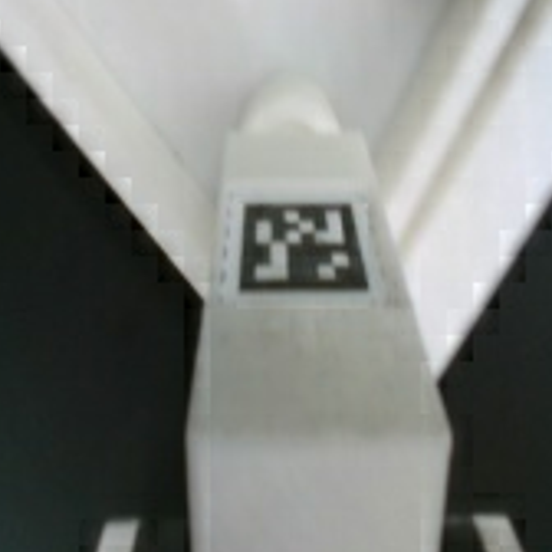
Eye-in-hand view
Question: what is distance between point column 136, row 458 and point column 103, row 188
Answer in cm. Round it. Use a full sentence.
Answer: The Euclidean distance from point column 136, row 458 to point column 103, row 188 measures 5 cm.

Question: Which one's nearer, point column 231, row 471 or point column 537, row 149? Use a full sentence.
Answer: Between point column 231, row 471 and point column 537, row 149, the lens is nearest to point column 231, row 471.

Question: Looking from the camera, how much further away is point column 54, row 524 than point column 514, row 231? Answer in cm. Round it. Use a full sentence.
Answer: Along the optical axis, point column 54, row 524 is offset behind point column 514, row 231 by 5 cm.

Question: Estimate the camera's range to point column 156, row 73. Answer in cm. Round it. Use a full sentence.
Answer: Along the camera's viewing axis, point column 156, row 73 is 15 cm out.

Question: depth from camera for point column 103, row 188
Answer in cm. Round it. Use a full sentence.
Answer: As far as I can tell, point column 103, row 188 is 16 cm from the camera.

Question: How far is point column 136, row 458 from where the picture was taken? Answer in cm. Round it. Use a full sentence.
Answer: From the lens, point column 136, row 458 is about 18 cm away.

